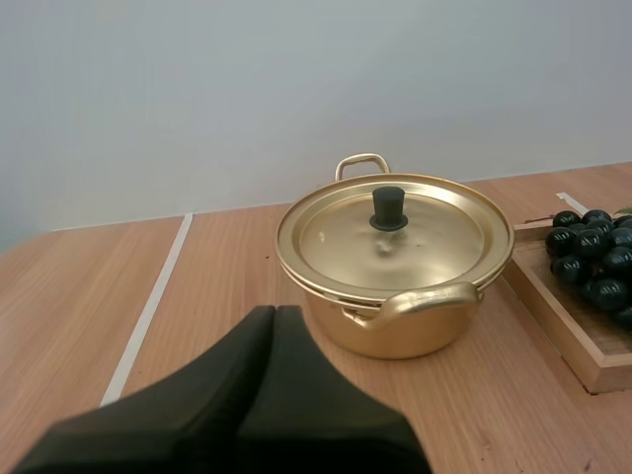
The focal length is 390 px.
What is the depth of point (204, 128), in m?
0.44
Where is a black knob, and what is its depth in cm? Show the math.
Pixel: (387, 207)
Endpoints: (388, 187), (388, 231)
Apparent size = 231 - 187 = 44 px
Actual size ≈ 3.2 cm
Distance = focal length × actual size / apparent size = 390 × 3.2 / 44 = 28.4 cm
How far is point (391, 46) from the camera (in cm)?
40.8
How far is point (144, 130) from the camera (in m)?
0.44
